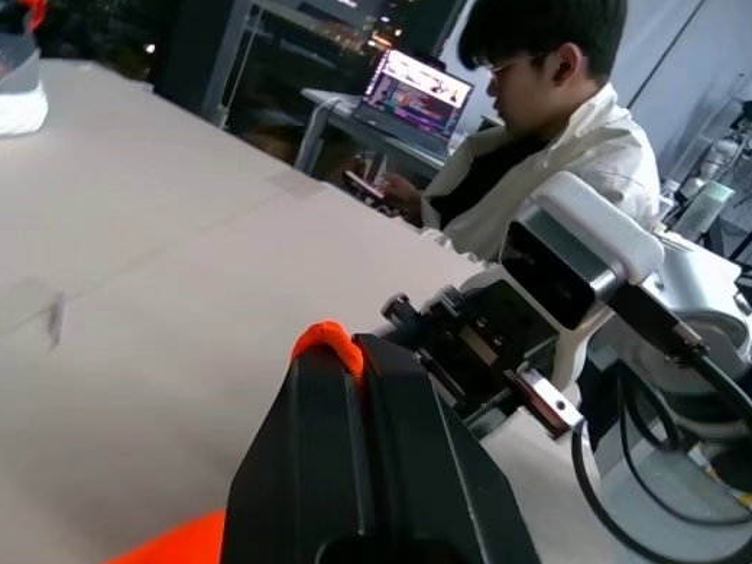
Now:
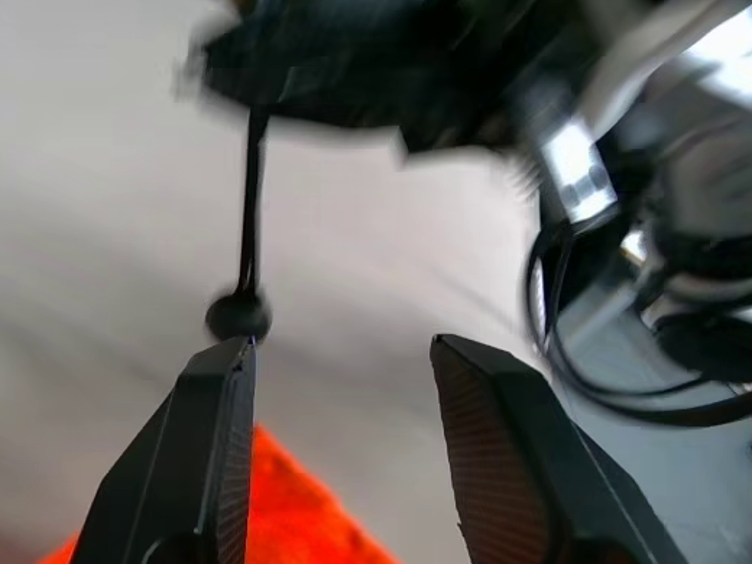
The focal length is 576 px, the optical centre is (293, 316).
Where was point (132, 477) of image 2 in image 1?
on the gripper
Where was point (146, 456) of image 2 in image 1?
on the gripper
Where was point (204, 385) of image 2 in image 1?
on the gripper
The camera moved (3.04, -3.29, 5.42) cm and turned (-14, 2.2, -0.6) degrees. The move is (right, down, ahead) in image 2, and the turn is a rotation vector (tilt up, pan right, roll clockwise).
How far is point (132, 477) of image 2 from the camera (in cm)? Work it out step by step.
Same point in image 1: it moves with the camera, so can't triangulate
Depth by eye ≈ 6.5 cm
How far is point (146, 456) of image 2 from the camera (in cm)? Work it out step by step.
Same point in image 1: it moves with the camera, so can't triangulate
Depth by eye ≈ 6.7 cm
